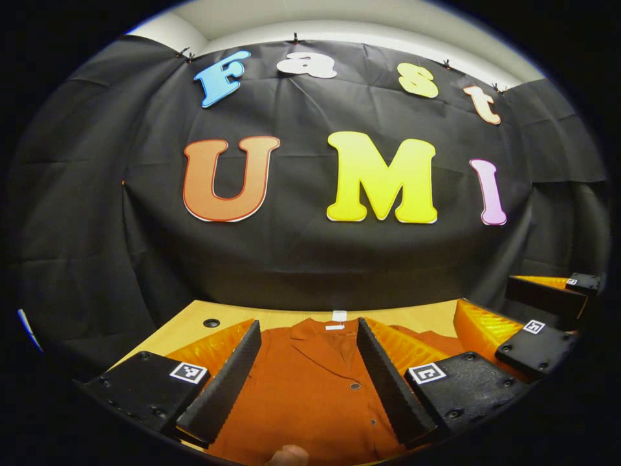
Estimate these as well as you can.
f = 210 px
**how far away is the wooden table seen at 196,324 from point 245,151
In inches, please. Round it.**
24 inches

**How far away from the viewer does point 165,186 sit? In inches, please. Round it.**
22 inches

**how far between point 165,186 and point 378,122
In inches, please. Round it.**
29 inches

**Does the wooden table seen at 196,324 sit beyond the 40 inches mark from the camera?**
no

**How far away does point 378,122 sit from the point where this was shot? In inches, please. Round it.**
22 inches

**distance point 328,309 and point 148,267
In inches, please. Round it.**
26 inches

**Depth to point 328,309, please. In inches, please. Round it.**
24 inches

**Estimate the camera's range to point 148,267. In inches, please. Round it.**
22 inches

